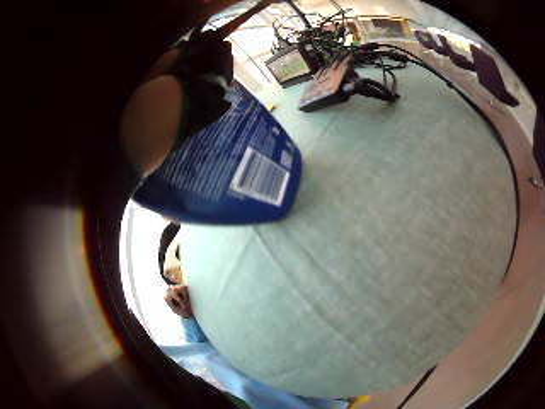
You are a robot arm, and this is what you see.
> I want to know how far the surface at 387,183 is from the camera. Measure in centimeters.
8.7 cm
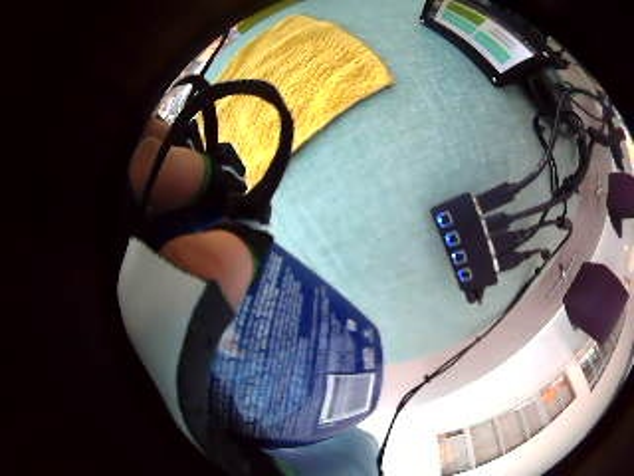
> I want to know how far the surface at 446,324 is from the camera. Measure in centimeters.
20.5 cm
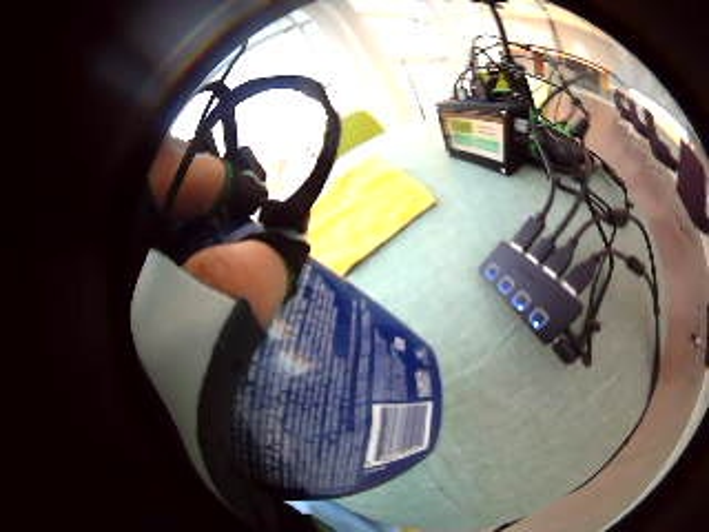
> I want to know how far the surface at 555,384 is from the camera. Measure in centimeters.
10.2 cm
